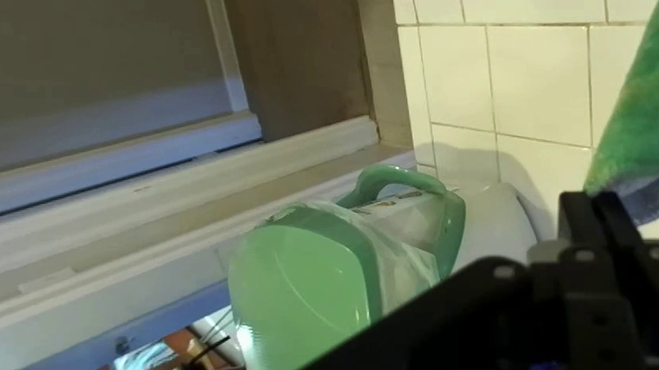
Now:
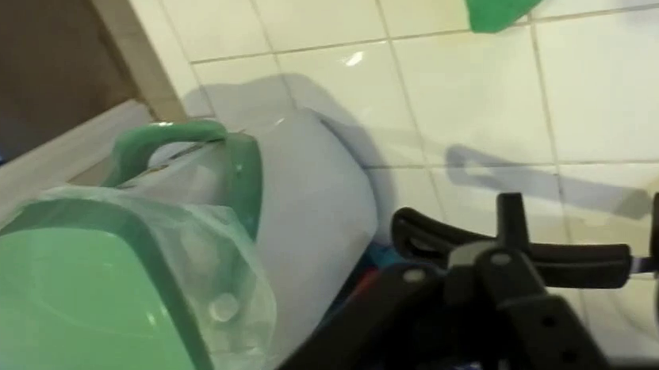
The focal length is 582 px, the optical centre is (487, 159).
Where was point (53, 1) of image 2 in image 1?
[336, 26]
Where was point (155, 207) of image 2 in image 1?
[382, 238]
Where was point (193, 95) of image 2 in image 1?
[424, 147]
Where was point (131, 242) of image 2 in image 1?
[360, 261]
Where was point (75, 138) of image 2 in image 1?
[317, 137]
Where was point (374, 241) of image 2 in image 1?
hidden
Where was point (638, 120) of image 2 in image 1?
out of view
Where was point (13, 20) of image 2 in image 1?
[304, 35]
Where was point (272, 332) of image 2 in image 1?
hidden
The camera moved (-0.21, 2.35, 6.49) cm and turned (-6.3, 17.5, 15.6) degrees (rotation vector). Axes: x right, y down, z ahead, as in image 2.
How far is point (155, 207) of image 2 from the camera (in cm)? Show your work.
In image 1: (382, 238)
Lens distortion: small
With the camera's turn undone = (382, 238) rotated by (6.3, -17.5, -15.6) degrees = (206, 232)
Parallax in x = 206 - 155 = 51 px
Pixels from centre = 206 - 487 = -281 px
Depth = (focal length * move right - pixels from centre * move ahead) / parallax = (582 * (-0.21) - (-281) * 6.49) / 51 = (-122.22 - (-1823.69)) / 51 = 1701.47 / 51 = 33.4 cm
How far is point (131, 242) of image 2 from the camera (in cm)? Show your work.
In image 1: (360, 261)
Lens distortion: small
With the camera's turn undone = (360, 261) rotated by (6.3, -17.5, -15.6) degrees = (189, 263)
Parallax in x = 189 - 131 = 58 px
Pixels from centre = 189 - 487 = -298 px
Depth = (focal length * move right - pixels from centre * move ahead) / parallax = (582 * (-0.21) - (-298) * 6.49) / 58 = (-122.22 - (-1934.02)) / 58 = 1811.8 / 58 = 31.2 cm
